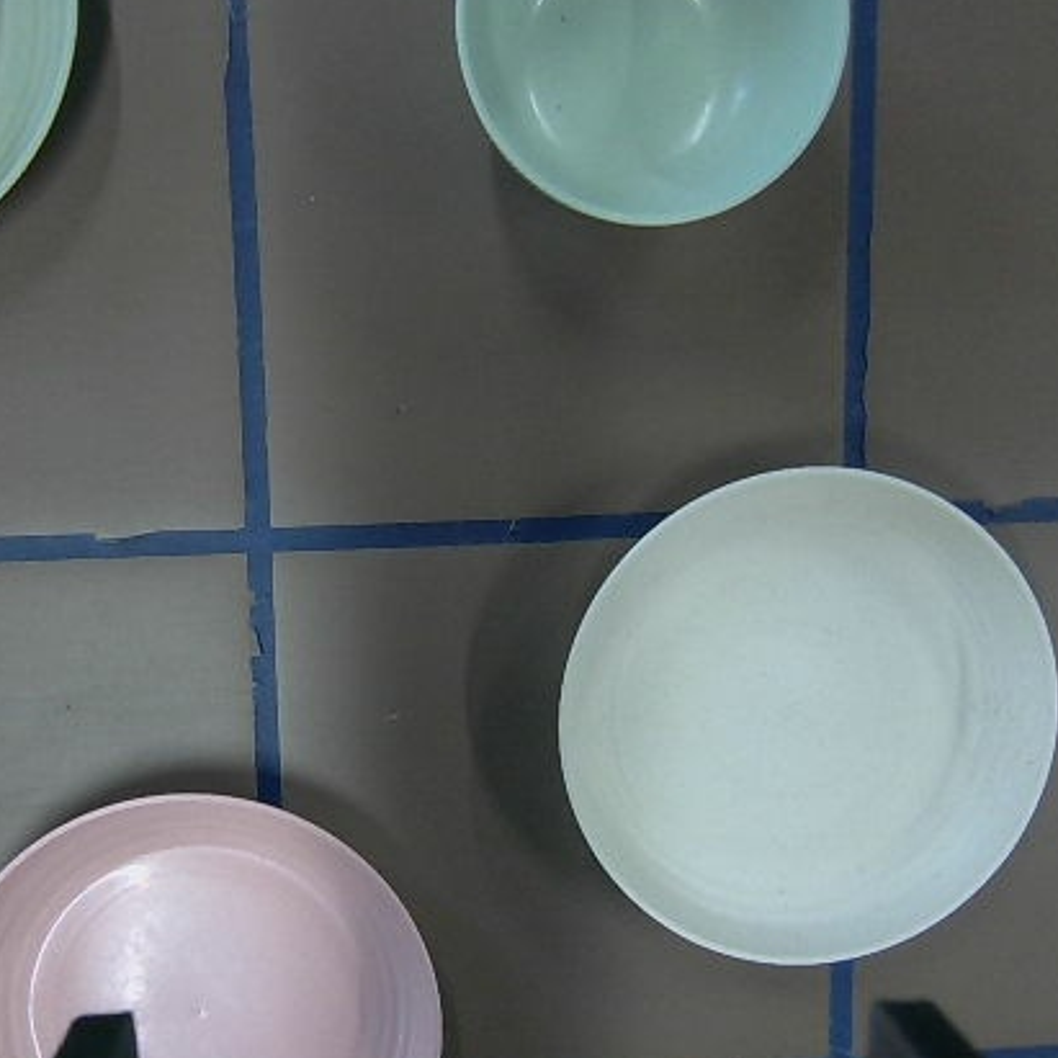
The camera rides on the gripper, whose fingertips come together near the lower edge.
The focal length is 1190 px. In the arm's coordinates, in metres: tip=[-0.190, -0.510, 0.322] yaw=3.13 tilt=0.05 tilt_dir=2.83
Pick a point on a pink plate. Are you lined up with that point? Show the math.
Pink plate: at (269, 964)
Spot straight below the gripper: (397, 649)
Gap right in the image ~ -0.055 m
Gap up in the image ~ -0.134 m
Image right, in the arm's axes = (cos(yaw), sin(yaw)) = (cos(3.13), sin(3.13)) = (-1.000, 0.012)
Image up, in the arm's axes = (-sin(yaw), cos(yaw)) = (-0.012, -1.000)
Move = gap right * image right + gap up * image up = -0.055 * (-1.000, 0.012) + (-0.134) * (-0.012, -1.000) = (0.057, 0.133) m
Goal = tip + move = (-0.190, -0.510) + (0.057, 0.133) = (-0.133, -0.377) m
Length of the move = sqrt(0.057**2 + 0.133**2) = 0.145 m
Lined up (within 0.02 m)? 0.145 >= 0.02, so no
